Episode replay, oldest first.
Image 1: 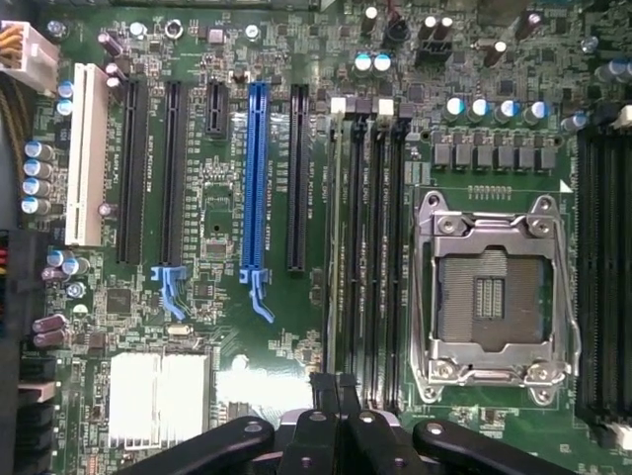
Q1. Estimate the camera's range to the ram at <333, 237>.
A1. Approx. 7.5 in.

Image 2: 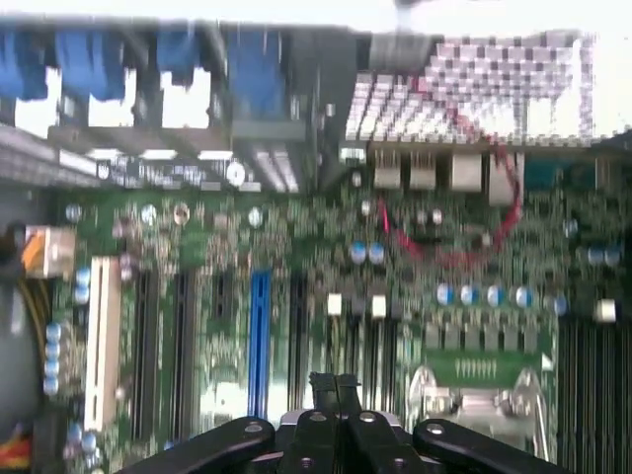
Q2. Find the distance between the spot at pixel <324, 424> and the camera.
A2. Approx. 3.7 in.

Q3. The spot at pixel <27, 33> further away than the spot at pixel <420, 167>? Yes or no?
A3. No.

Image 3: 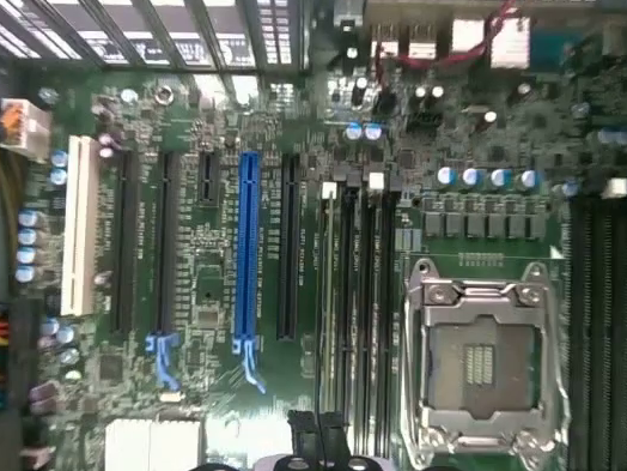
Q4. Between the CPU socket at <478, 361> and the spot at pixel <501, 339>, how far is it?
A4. Approx. 0.6 in.

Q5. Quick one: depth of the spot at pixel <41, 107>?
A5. Approx. 9.3 in.

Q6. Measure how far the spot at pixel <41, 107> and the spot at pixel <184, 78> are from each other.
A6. Approx. 3.0 in.

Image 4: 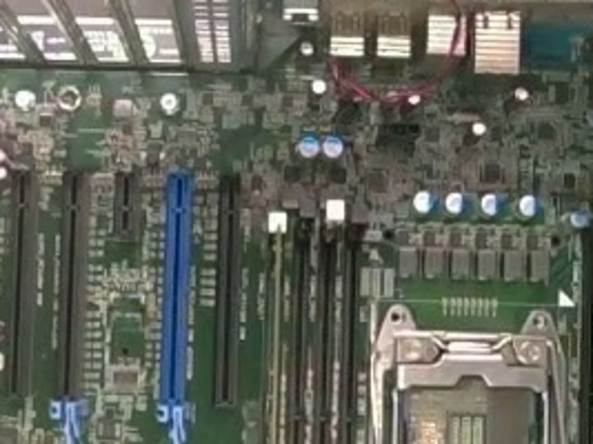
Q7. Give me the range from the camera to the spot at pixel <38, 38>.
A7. Approx. 12.6 in.

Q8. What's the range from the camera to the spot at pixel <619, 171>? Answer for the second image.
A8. Approx. 7.4 in.

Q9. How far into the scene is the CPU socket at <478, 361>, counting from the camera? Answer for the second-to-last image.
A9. Approx. 9.1 in.

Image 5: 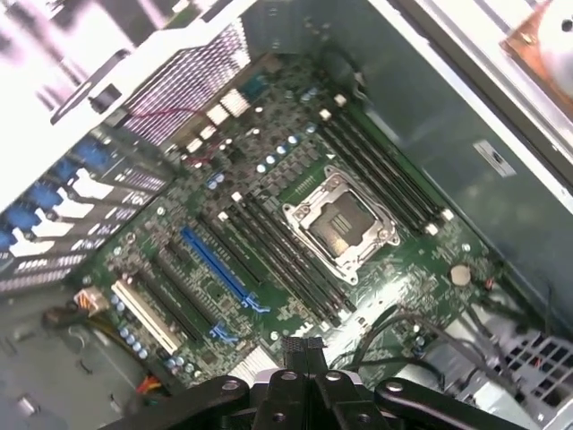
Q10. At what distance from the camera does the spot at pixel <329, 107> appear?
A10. Approx. 13.2 in.

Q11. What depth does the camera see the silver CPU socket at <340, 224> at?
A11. Approx. 13.5 in.

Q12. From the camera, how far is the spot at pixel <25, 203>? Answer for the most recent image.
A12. Approx. 9.0 in.

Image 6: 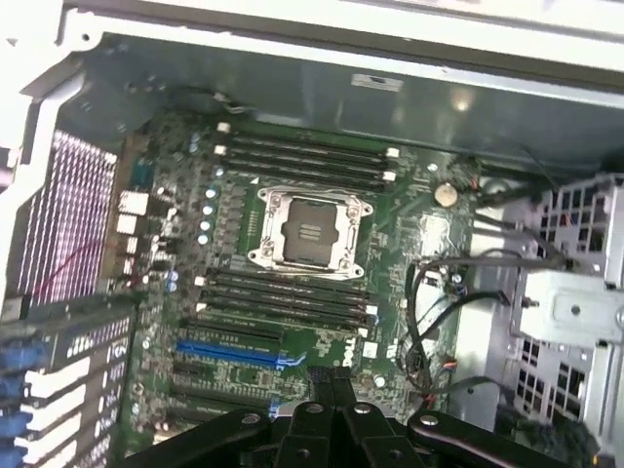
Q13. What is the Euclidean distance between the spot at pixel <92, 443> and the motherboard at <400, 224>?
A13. Approx. 12.1 in.

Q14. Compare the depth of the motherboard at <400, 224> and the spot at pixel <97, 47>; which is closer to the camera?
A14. The spot at pixel <97, 47>.

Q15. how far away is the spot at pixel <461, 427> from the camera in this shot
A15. Approx. 3.8 in.

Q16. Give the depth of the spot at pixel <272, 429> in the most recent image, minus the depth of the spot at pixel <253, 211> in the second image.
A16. -4.4 in.

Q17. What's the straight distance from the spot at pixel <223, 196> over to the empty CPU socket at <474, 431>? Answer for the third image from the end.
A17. Approx. 5.3 in.

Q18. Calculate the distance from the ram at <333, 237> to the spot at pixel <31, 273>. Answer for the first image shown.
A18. Approx. 5.6 in.

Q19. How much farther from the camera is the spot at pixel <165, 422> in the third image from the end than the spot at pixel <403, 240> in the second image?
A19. 4.5 in.

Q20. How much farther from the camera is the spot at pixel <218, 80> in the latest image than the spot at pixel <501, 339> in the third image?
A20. 1.4 in.

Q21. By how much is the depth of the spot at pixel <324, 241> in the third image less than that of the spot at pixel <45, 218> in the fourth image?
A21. 4.4 in.

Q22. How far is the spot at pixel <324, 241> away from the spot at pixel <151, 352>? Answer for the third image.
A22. Approx. 4.0 in.

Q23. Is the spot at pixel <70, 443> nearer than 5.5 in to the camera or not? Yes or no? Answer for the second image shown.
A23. No.

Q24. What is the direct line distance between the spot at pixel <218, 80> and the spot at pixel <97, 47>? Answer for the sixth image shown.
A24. Approx. 3.2 in.

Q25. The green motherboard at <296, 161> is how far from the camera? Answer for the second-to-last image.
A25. Approx. 13.6 in.

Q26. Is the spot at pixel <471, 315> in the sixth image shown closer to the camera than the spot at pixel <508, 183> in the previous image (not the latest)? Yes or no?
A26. No.

